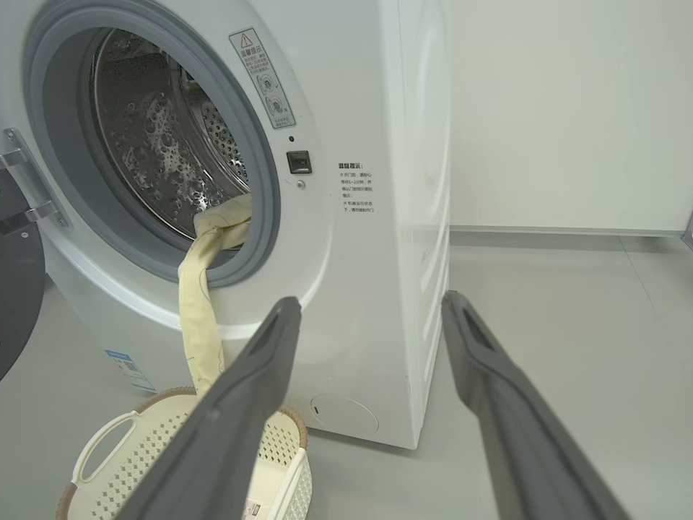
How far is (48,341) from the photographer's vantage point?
98.4 centimetres

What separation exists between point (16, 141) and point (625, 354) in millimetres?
1014

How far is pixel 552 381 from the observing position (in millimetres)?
620

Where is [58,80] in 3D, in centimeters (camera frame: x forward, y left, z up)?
(40.7, 32.2, 20.1)

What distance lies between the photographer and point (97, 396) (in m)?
0.78

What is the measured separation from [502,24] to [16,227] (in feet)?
2.95

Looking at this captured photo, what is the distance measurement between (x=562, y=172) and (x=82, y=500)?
106.7 centimetres

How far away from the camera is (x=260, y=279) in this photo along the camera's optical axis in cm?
45.8

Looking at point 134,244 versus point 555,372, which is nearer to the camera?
point 134,244

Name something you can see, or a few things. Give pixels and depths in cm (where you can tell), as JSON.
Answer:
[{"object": "basket", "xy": [99, 448]}, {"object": "white wall panel", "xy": [597, 108], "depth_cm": 74.1}, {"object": "washing machine", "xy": [380, 217], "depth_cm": 32.4}, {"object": "cream-yellow clothes", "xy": [200, 310], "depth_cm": 48.1}]

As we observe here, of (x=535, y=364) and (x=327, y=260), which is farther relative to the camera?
(x=535, y=364)

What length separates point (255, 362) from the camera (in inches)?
3.30

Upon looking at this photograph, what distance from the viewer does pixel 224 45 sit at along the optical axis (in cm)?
30.3

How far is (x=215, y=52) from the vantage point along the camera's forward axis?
311 millimetres

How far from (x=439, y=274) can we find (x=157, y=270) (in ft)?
1.50

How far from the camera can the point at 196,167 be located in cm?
66.7

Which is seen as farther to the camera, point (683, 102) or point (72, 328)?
point (72, 328)

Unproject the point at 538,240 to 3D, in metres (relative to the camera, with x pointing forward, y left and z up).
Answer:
(1.009, -0.559, 0.055)
